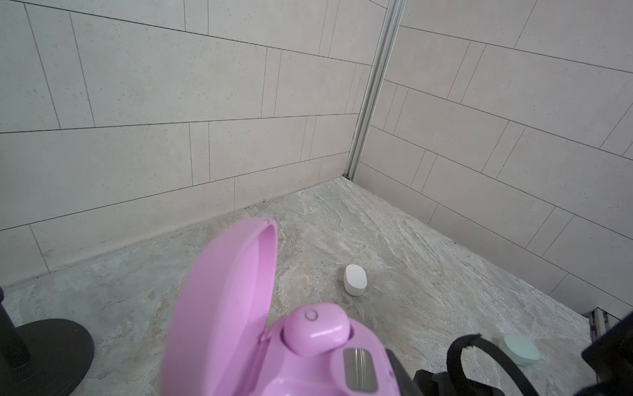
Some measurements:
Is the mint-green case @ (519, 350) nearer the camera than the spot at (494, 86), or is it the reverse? The mint-green case @ (519, 350).
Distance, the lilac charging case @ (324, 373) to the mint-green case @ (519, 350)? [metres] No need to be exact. Around 0.53 metres.
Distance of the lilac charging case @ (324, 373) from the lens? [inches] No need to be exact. Around 3 inches.
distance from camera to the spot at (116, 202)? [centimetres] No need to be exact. Around 46 centimetres.
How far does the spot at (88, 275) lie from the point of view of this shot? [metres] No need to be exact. Around 0.41 metres.
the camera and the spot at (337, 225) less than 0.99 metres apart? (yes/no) Yes.
